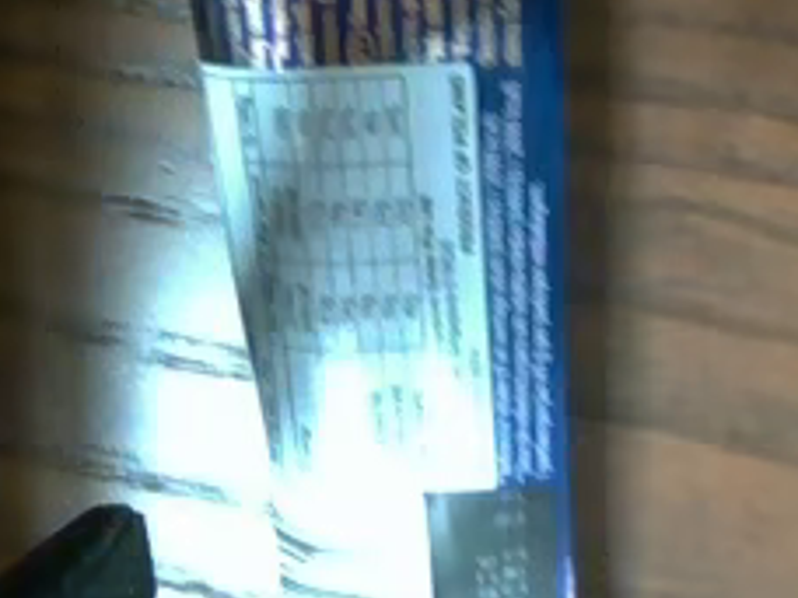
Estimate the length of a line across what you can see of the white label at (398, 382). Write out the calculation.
Physical span ≈ 2.1 cm
Edges: (261, 392), (488, 377)
Span in pixels = sqrt((488 - 261)^2 + (392 - 377)^2) = 227 px
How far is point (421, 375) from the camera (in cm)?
10.1
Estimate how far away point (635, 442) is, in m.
0.129
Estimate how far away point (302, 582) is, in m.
0.112
